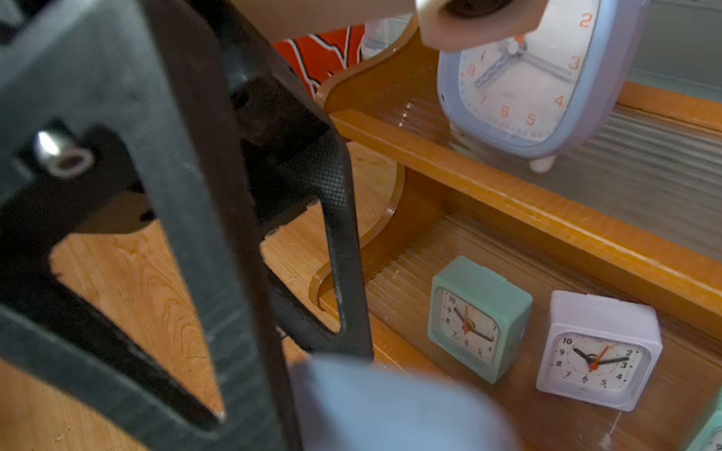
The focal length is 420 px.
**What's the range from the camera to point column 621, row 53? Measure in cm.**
That's 18.2cm.

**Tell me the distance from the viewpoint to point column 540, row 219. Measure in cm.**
Somewhere near 18.9cm.

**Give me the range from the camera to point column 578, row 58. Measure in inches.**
7.3in or so.

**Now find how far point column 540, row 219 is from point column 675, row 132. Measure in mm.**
About 115mm.

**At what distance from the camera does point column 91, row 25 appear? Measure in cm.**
6.2cm, roughly.

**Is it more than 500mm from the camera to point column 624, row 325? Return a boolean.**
false

